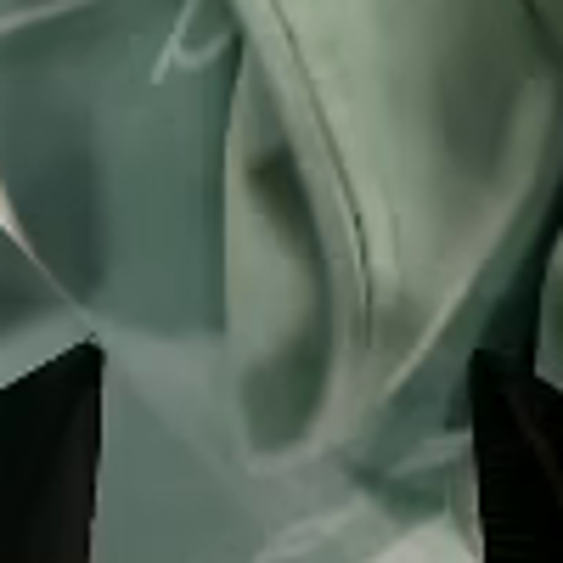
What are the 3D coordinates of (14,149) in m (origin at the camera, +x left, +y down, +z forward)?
(0.030, -0.015, 0.153)

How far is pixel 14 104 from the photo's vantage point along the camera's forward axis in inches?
5.93

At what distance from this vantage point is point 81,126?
158 millimetres

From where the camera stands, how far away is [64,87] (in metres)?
0.15

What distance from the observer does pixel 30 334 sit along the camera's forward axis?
6.60 inches

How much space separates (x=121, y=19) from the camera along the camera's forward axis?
0.505 feet

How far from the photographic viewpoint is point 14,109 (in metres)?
0.15

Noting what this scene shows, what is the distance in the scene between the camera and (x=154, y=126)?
0.16 metres

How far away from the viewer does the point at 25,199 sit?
0.16 m

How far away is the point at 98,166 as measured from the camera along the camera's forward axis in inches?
6.37
